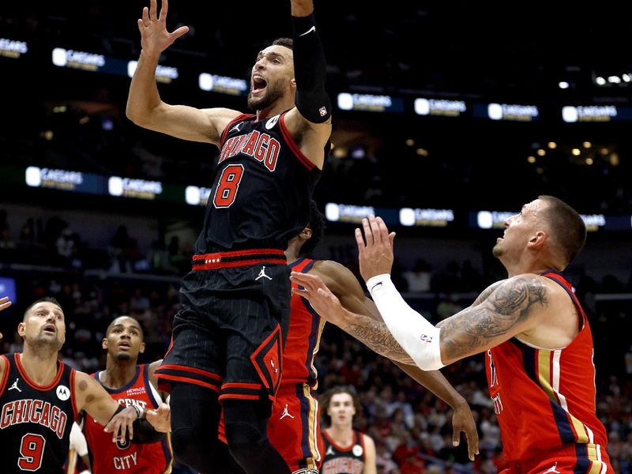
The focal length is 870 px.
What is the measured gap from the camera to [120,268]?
1894 centimetres

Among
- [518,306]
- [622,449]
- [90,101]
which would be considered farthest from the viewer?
[90,101]

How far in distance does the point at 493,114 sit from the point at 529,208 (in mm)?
20169

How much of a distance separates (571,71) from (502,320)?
2287cm

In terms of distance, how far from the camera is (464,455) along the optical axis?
15539mm

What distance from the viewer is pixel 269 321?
3.89 meters

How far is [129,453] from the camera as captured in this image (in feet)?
23.6

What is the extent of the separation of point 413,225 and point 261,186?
19.4 metres

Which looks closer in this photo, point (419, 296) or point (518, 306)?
point (518, 306)

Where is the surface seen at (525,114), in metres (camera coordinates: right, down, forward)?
(5.78, -3.39, 24.09)

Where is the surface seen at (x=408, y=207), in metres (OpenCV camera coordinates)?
(2.47, -0.79, 23.22)

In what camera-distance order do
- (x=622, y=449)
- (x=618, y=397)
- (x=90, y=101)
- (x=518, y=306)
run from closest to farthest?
1. (x=518, y=306)
2. (x=622, y=449)
3. (x=618, y=397)
4. (x=90, y=101)

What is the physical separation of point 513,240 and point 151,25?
2.09m

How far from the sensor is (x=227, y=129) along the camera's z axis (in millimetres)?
4438

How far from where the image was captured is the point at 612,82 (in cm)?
2472

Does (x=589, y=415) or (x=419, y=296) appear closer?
(x=589, y=415)

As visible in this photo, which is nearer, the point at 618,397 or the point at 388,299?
the point at 388,299

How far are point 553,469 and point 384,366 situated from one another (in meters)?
15.2

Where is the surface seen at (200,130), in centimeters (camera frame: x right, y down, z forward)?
(-61, -56, 457)

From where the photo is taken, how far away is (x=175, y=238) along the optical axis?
20.6 metres

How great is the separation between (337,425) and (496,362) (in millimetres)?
5207

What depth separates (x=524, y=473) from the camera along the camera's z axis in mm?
3941

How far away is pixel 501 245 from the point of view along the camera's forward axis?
4289 mm
